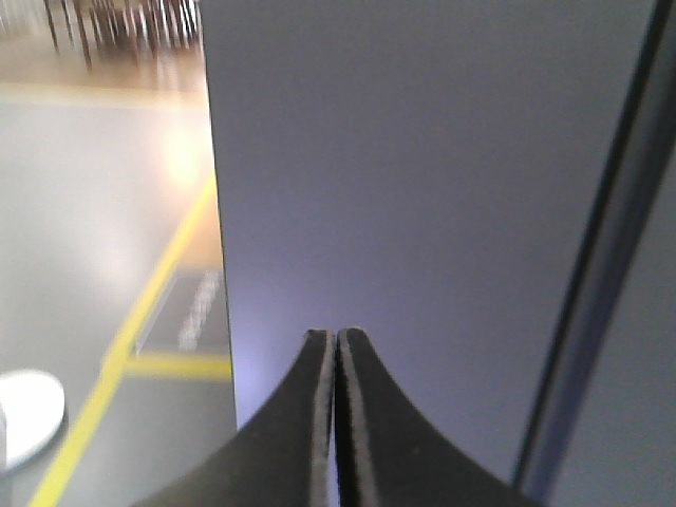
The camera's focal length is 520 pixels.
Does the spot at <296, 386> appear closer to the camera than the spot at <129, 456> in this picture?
yes
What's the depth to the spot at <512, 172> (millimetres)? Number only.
521
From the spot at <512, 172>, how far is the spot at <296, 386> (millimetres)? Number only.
477
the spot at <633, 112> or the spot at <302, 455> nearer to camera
spot at <302, 455>
